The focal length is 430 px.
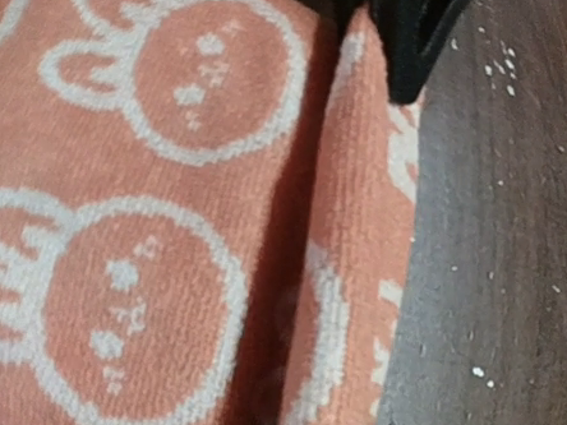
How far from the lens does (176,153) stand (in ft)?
0.31

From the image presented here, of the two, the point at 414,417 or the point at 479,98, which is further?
the point at 479,98

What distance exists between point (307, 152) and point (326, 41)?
0.112 ft

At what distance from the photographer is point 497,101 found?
15.3 centimetres

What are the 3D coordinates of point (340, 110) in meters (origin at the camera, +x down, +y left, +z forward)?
(-0.023, -0.012, 0.093)

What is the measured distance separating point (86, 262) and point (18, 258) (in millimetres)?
15

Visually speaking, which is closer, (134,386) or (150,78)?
(134,386)

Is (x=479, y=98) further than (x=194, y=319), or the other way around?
(x=479, y=98)

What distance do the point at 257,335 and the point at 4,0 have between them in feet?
0.35

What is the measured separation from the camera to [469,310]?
0.12 meters

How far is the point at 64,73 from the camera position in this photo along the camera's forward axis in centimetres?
9.2

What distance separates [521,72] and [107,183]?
0.17 meters

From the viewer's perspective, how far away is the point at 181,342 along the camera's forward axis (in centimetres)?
8.2

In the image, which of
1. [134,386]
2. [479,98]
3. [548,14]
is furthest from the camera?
[548,14]

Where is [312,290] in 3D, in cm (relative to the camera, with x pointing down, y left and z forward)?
(1.5, -0.5, 8.2)

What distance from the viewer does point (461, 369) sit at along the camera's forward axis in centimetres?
11.9

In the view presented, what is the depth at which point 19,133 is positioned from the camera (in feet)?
0.28

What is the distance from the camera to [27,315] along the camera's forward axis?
0.250 feet

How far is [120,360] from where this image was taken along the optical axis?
7.8 cm

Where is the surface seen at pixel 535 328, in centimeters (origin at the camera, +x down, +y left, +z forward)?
(4.1, -9.0, 13.2)

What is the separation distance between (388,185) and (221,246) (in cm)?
4.0

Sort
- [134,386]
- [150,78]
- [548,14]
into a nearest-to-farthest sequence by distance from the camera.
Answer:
1. [134,386]
2. [150,78]
3. [548,14]

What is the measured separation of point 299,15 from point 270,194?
0.05 meters
